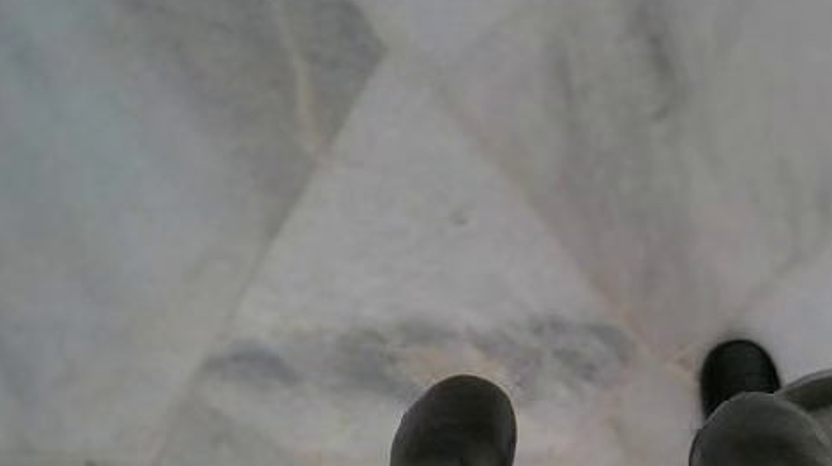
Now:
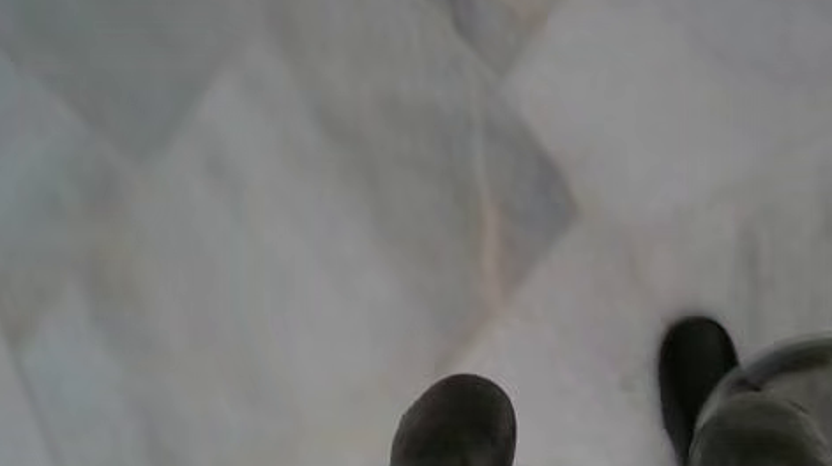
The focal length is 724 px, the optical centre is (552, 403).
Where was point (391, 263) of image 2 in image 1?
[208, 130]
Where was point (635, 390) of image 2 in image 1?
[466, 223]
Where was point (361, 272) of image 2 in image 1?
[180, 143]
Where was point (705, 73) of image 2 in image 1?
out of view
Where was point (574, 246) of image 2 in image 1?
[385, 84]
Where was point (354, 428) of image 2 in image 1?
[194, 304]
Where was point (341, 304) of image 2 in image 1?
[165, 178]
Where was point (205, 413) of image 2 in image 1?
[47, 312]
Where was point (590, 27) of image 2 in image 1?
out of view
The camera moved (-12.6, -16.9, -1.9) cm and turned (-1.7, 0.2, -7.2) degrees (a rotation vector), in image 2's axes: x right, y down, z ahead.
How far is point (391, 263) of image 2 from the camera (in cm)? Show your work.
Match in image 1: (208, 130)
Lens distortion: small
With the camera's turn undone = (208, 130) rotated by (1.7, -0.2, 7.2) degrees = (239, 63)
Shift in y = 63 - 263 = -200 px
Pixels from centre = 63 - 403 = -340 px
Depth = (focal length · move down - pixels from centre · move ahead) / shift = (724 · (-16.9) - (-340) · (-1.9)) / (-200) = (-12235.6 - 646) / (-200) = -12881.6 / (-200) = 64.4 cm
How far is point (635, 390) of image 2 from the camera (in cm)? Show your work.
Match in image 1: (466, 223)
Lens distortion: small
With the camera's turn undone = (466, 223) rotated by (1.7, -0.2, 7.2) degrees = (488, 190)
Shift in y = 190 - 390 = -200 px
Pixels from centre = 190 - 403 = -213 px
Depth = (focal length · move down - pixels from centre · move ahead) / shift = (724 · (-16.9) - (-213) · (-1.9)) / (-200) = (-12235.6 - 404.7) / (-200) = -12640.3 / (-200) = 63.2 cm
